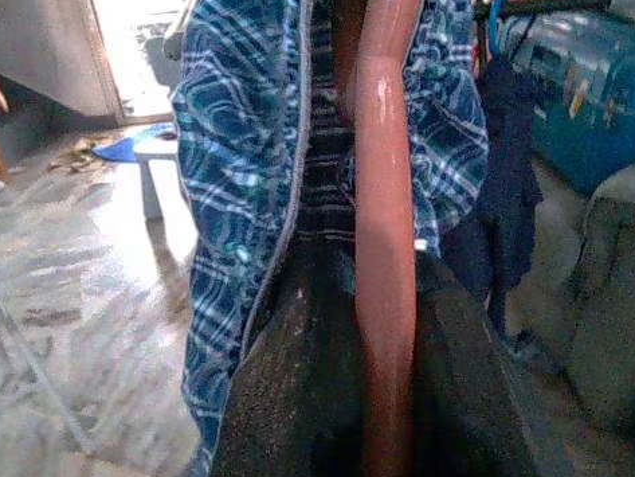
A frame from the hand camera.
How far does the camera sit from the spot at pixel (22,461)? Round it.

It's roughly 108 centimetres from the lens.

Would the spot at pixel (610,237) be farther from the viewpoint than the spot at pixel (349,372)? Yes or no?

yes

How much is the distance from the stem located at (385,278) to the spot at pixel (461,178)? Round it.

Looks like 7 centimetres.

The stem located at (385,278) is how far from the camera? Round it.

The stem located at (385,278) sits about 7 centimetres away.

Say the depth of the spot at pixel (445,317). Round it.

The depth is 7 centimetres.

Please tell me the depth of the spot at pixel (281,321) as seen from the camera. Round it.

7 centimetres from the camera.

